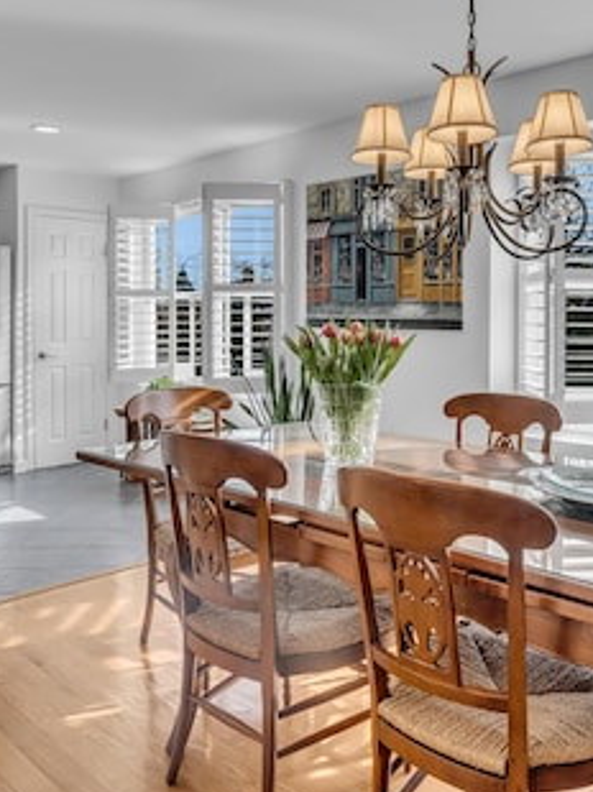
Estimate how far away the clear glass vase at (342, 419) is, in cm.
232.0
